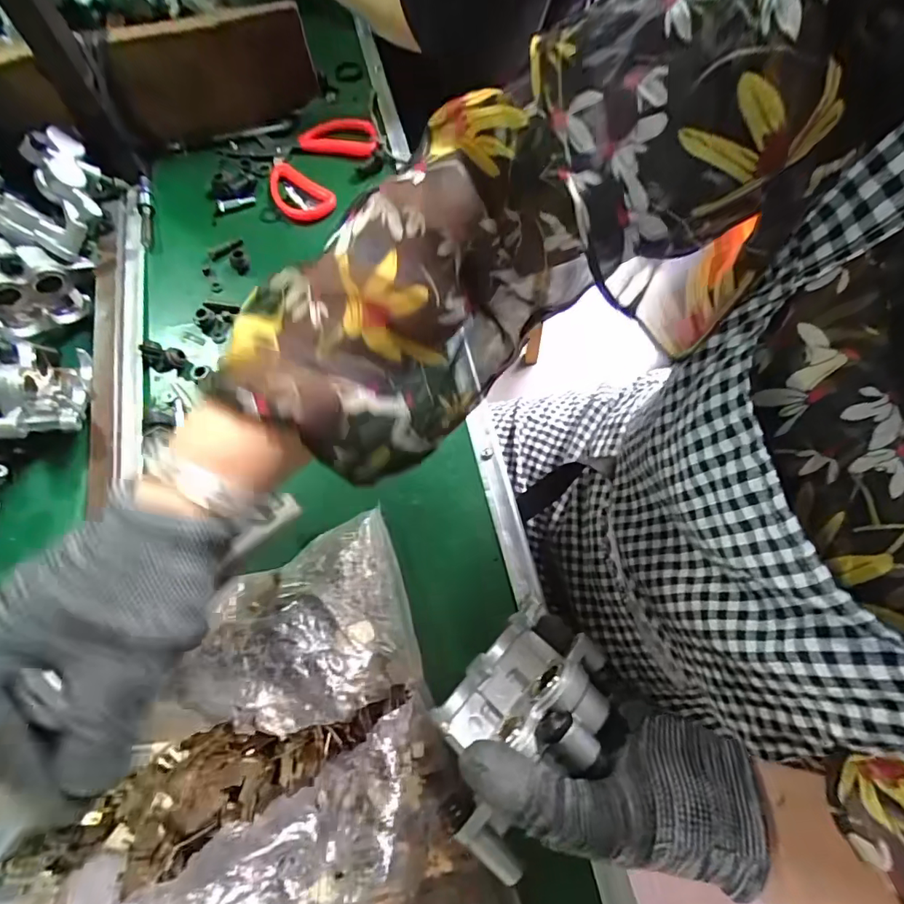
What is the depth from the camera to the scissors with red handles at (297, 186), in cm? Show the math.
Edge pixels: (211, 183), (376, 170)
Actual size across the view: about 17.1 cm
Size in the image = sqrt((376 - 211)^2 + (183 - 170)^2) = 166 px
Focal length: about 500 px
Depth = focal length * actual size / size in the image = 500 * 17.1 / 166 = 51.5 cm
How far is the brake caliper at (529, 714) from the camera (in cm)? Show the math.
Edge pixels: (596, 647), (456, 838)
Actual size across the view: about 11.5 cm
Size in the image = sqrt((596 - 456)^2 + (838 - 647)^2) = 237 px
Depth = focal length * actual size / size in the image = 500 * 11.5 / 237 = 24.3 cm
